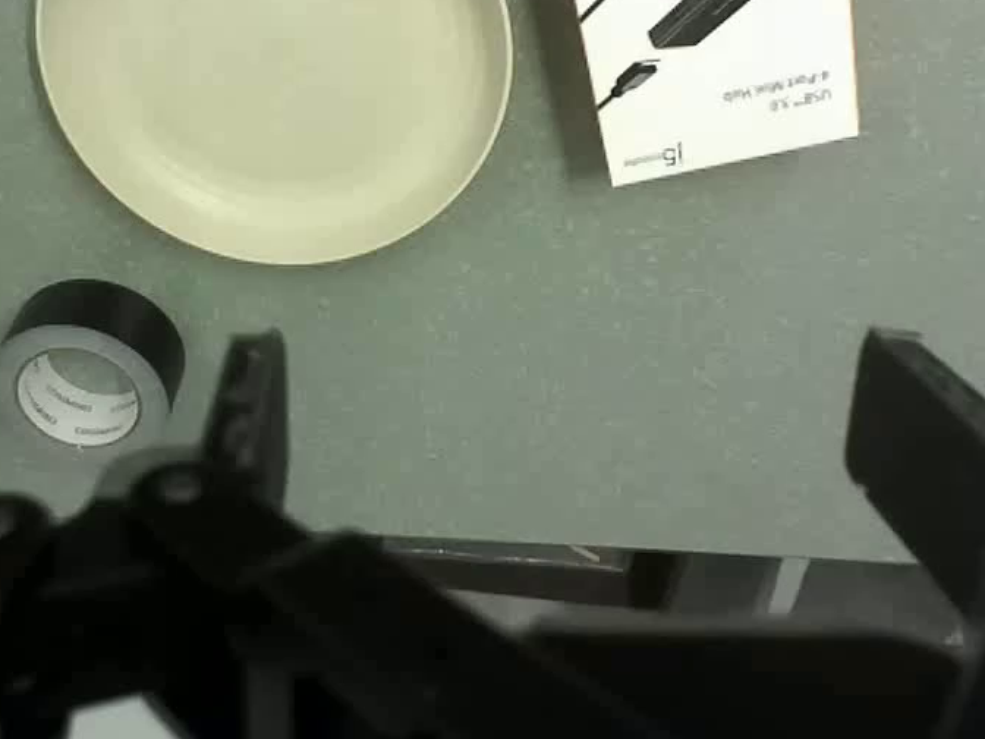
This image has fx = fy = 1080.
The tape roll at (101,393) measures 10.7 centimetres across.
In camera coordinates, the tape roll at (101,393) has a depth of 73.8 centimetres.
